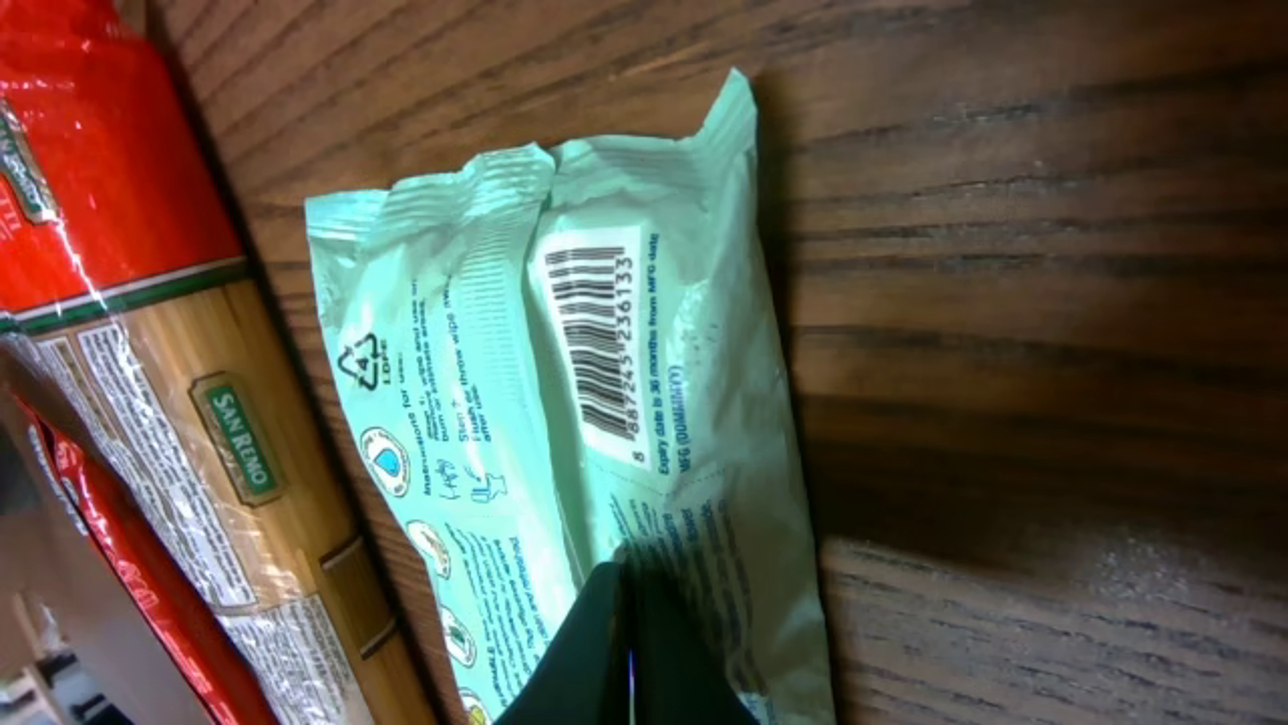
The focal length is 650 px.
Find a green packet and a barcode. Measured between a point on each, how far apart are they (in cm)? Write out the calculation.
Green packet: pixel (548, 309), depth ≈ 8.9 cm
Barcode: pixel (592, 274), depth ≈ 8.2 cm
Offset across the image ≈ 0.8 cm
Depth offset = 8.9 − 8.2 = 0.7 cm
Distance = √(offset across the image² + depth offset²) = √(0.8² + 0.7²) = 1.1 cm
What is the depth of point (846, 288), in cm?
8.0
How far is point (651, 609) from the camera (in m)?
0.077
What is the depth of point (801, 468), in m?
0.093
